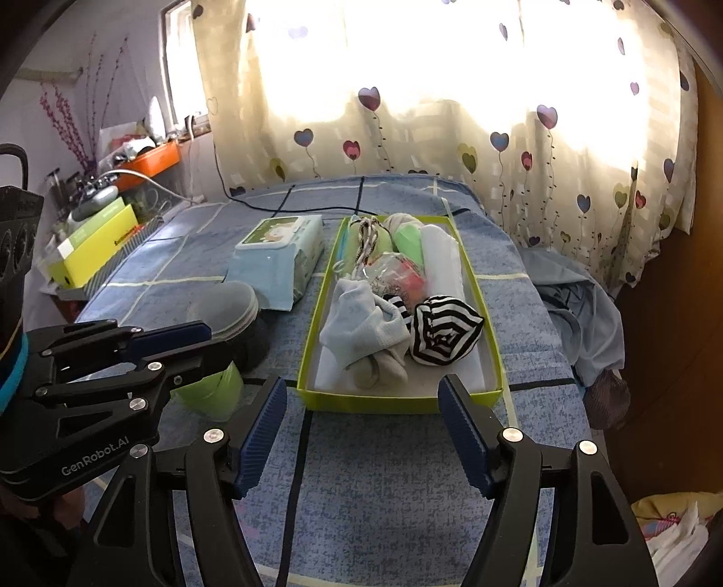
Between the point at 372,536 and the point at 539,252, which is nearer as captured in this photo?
the point at 372,536

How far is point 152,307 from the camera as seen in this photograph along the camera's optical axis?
1.076 ft

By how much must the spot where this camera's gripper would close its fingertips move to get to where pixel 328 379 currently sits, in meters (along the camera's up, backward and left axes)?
(-0.026, -0.101, 0.029)

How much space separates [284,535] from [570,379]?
0.893ft

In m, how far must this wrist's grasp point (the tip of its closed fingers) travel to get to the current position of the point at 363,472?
0.09

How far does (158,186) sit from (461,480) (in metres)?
0.91

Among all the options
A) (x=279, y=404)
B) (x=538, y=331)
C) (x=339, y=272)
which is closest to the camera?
(x=279, y=404)

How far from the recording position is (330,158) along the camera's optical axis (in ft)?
1.96

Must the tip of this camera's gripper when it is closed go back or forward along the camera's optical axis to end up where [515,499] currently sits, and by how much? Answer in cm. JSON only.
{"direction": "back", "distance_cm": 8.2}

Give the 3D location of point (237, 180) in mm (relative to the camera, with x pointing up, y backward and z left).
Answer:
(340, -641, 331)

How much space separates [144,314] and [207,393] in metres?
0.25

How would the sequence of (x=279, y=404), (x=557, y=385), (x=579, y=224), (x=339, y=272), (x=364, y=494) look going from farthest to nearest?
(x=579, y=224)
(x=339, y=272)
(x=557, y=385)
(x=364, y=494)
(x=279, y=404)

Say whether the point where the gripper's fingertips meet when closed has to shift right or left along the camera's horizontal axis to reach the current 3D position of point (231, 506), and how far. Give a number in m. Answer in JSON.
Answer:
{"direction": "left", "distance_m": 0.034}

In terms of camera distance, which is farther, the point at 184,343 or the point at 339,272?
the point at 339,272

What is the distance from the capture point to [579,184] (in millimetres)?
485

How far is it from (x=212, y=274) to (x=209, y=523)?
391 millimetres

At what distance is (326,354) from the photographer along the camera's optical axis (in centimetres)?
25.0

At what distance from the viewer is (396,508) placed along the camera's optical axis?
0.485ft

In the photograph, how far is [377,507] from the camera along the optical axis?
150 millimetres

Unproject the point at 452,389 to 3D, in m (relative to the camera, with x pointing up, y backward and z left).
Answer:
(-0.032, -0.100, -0.035)

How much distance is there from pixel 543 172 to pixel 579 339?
429 millimetres

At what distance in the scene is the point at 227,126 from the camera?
1.675 feet

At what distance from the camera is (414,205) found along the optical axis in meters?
0.47

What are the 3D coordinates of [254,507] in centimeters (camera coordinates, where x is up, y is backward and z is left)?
(-14.3, -15.0, 7.6)

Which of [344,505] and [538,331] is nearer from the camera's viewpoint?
[344,505]

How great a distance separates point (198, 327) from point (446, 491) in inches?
7.61

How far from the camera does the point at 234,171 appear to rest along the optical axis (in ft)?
2.04
